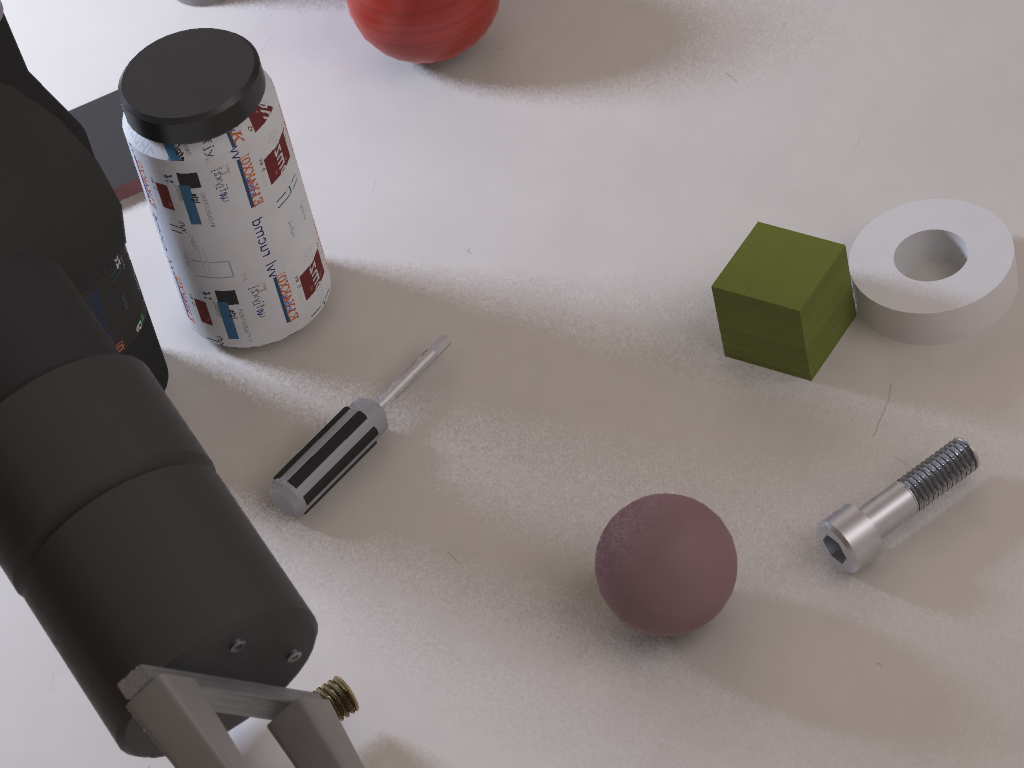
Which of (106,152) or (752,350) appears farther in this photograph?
(106,152)

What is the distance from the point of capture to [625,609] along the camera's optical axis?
1446mm

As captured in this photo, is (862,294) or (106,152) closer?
(862,294)

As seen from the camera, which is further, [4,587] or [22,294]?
[4,587]

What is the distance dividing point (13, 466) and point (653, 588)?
1.294 feet

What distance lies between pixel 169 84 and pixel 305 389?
0.493ft

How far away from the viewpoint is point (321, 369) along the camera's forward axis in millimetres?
1618

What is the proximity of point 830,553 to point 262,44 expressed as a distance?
458 millimetres

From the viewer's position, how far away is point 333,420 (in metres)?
1.567

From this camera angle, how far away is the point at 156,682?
105.2 centimetres

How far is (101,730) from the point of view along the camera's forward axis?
1.493 metres

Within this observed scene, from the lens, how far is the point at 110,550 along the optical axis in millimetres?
1085

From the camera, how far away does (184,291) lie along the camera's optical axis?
162.0cm

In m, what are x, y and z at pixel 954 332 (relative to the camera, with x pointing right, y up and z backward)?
(0.187, 0.022, -1.557)

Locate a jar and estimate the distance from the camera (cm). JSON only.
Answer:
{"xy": [223, 187], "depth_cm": 156.2}

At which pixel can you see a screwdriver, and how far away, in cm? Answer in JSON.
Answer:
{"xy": [342, 442], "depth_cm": 155.9}

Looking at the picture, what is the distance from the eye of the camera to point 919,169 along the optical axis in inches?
64.56

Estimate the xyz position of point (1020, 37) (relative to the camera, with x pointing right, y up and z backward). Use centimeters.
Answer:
(23.3, 15.9, -169.0)

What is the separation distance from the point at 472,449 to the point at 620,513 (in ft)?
0.421
